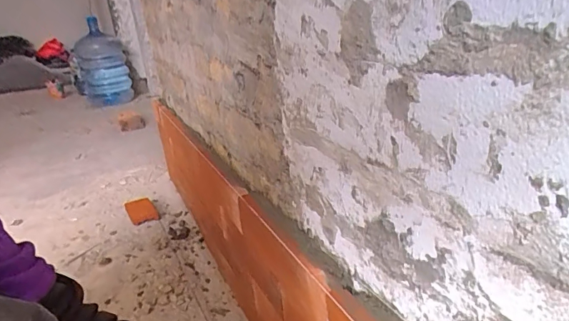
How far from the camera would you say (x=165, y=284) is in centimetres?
79.3

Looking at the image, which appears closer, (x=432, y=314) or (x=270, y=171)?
(x=432, y=314)

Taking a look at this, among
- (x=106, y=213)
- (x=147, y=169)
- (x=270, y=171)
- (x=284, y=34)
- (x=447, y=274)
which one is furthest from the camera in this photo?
(x=147, y=169)

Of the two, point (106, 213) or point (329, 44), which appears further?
point (106, 213)

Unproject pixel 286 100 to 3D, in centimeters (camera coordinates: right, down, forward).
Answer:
(0.2, -5.8, 40.8)

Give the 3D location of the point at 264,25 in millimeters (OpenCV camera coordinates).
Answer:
(-19, -130, 409)

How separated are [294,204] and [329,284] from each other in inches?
4.22

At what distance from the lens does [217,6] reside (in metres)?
0.51

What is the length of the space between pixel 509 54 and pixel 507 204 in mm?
71

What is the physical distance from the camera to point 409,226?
0.914 feet

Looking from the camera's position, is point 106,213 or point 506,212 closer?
point 506,212

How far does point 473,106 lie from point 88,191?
4.367 feet

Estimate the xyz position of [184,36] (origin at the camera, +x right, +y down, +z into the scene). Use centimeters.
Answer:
(-17.2, -21.6, 73.9)

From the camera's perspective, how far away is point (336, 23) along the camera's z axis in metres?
0.29

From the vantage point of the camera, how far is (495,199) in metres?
0.21

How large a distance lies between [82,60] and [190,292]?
7.103 ft

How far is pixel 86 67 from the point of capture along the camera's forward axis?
99.71 inches

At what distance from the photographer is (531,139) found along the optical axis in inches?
7.17

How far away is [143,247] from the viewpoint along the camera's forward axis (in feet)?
3.06

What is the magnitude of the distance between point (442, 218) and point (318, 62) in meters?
0.16

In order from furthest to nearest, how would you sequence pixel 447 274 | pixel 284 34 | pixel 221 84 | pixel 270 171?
1. pixel 221 84
2. pixel 270 171
3. pixel 284 34
4. pixel 447 274

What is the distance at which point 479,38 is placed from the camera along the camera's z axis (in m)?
0.20

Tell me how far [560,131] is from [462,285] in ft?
0.37
